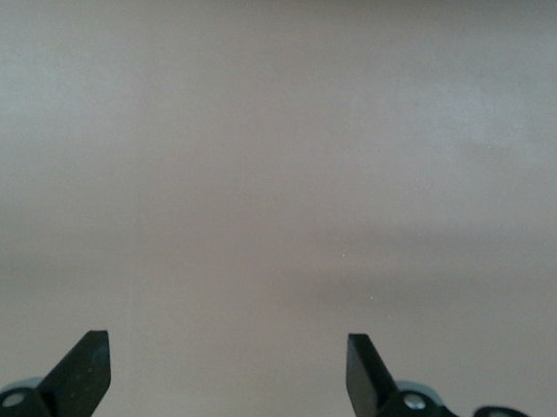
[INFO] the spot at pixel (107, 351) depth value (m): 0.150
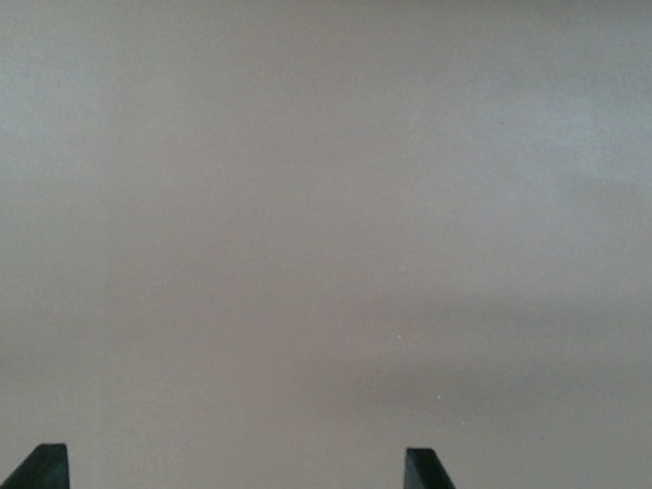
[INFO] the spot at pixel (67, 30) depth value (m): 0.516
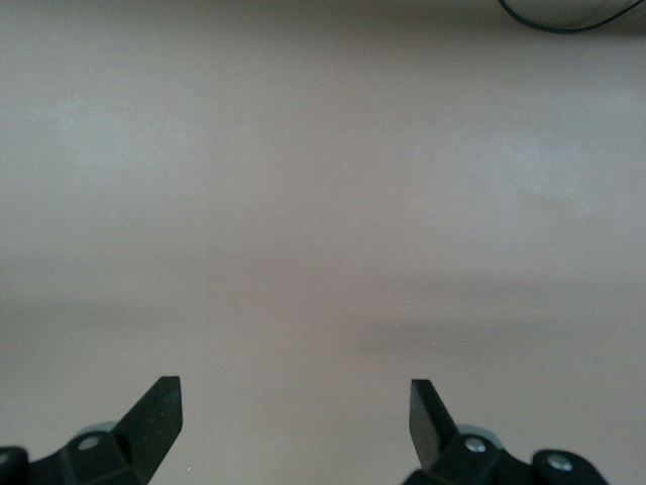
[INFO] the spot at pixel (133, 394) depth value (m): 0.578
